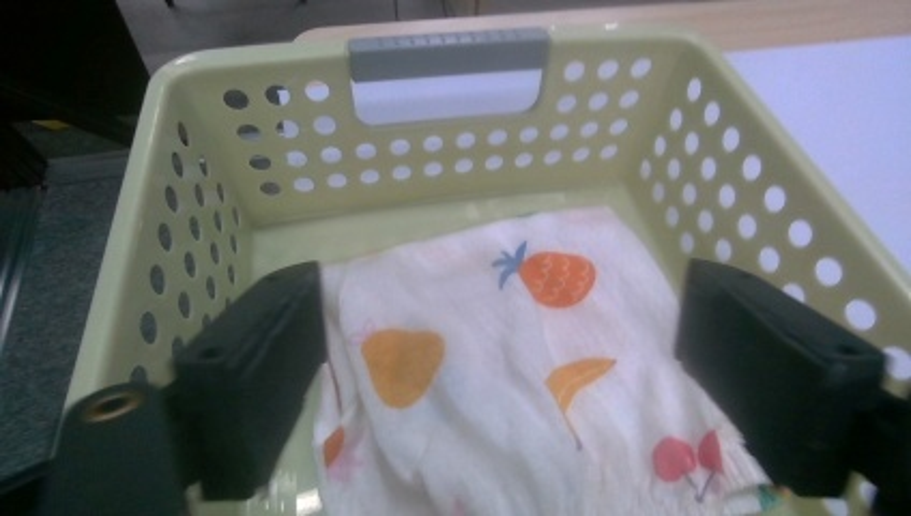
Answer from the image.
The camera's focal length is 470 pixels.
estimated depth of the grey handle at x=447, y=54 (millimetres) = 177
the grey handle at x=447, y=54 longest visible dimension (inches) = 3.0
